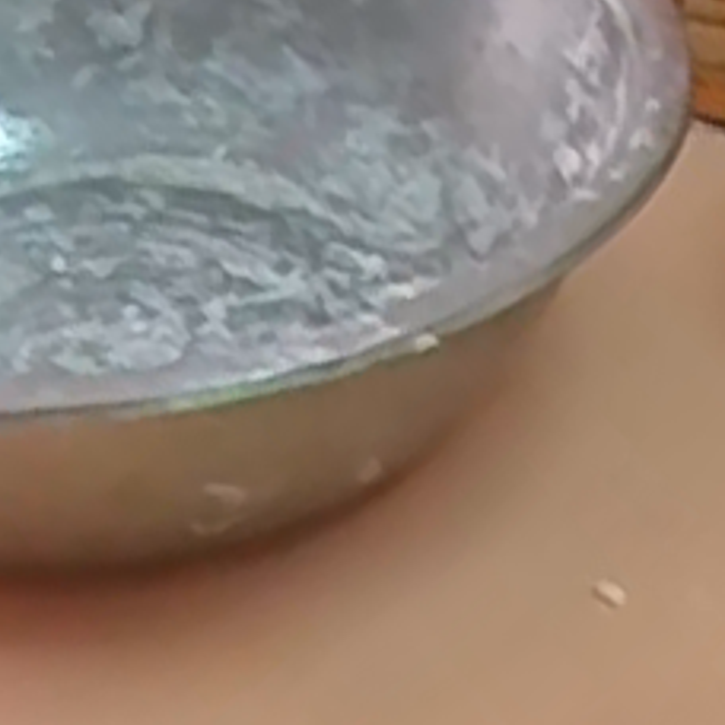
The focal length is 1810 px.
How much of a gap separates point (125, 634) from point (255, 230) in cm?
21.4

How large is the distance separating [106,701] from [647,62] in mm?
221

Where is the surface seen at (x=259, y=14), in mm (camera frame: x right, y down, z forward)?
(-38, -127, 661)

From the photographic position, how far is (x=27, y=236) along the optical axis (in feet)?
2.04

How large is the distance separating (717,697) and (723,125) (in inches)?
11.38

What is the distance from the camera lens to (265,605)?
1.516ft

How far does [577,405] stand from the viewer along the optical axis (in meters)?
0.53

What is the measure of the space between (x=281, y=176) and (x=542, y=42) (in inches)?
4.71

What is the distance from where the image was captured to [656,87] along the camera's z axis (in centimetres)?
48.4

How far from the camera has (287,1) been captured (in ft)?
2.15

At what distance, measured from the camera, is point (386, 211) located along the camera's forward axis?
62.7 centimetres

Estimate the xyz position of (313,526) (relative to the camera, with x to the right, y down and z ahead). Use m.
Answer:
(-0.013, 0.044, 0.482)

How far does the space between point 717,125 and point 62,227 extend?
244 millimetres

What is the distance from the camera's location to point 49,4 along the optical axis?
2.186 feet

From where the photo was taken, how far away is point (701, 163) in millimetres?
667

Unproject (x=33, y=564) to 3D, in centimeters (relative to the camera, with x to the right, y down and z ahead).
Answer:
(-8.4, 5.2, 45.6)

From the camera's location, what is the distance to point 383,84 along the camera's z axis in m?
0.64
